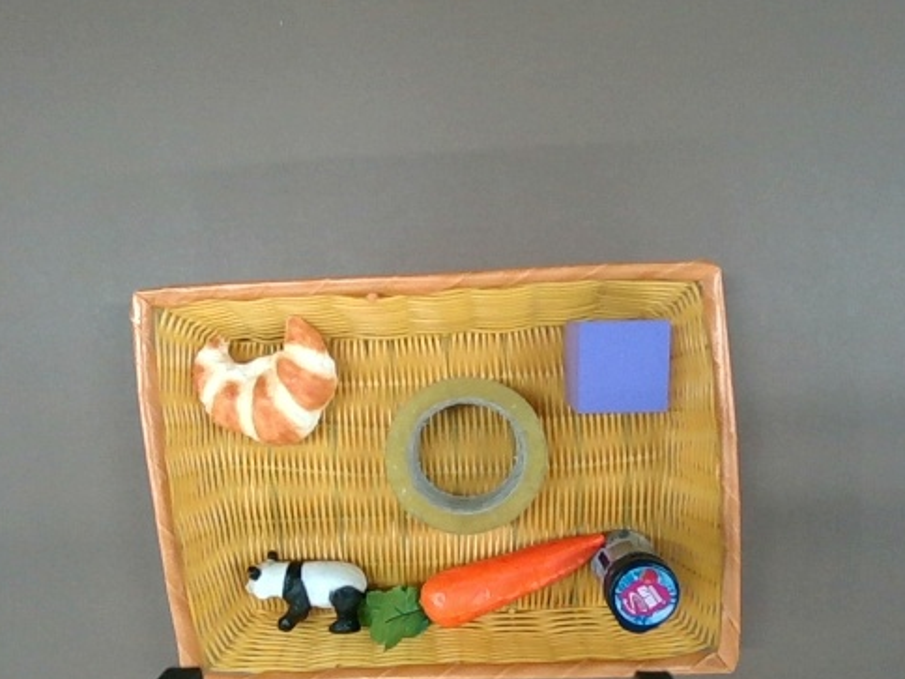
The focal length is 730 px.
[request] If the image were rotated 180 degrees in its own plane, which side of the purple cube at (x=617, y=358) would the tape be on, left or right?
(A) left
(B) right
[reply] (B)
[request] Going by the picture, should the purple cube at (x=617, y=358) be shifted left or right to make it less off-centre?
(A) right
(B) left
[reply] (B)
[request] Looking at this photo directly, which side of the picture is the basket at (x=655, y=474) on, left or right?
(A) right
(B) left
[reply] (A)
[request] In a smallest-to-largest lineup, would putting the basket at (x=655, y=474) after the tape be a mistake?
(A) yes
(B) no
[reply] (B)
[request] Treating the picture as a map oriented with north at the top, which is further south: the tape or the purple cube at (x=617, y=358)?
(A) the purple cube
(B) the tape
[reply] (B)
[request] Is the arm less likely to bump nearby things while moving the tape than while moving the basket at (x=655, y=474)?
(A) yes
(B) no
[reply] (A)
